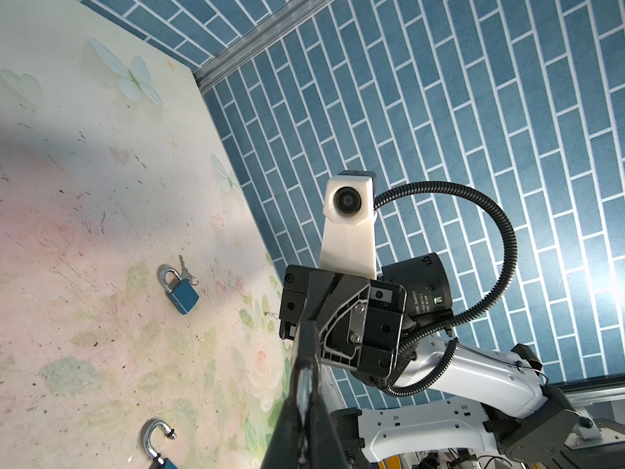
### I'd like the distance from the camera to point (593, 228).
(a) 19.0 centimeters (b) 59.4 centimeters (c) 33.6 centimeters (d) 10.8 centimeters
(b)

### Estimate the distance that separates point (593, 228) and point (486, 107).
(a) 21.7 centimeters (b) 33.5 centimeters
(b)

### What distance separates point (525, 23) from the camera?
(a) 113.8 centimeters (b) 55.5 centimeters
(b)

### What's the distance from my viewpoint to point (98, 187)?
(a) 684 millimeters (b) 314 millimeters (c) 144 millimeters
(b)

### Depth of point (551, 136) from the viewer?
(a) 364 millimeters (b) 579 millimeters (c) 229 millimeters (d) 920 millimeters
(b)

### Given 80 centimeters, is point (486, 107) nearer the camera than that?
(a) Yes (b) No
(a)

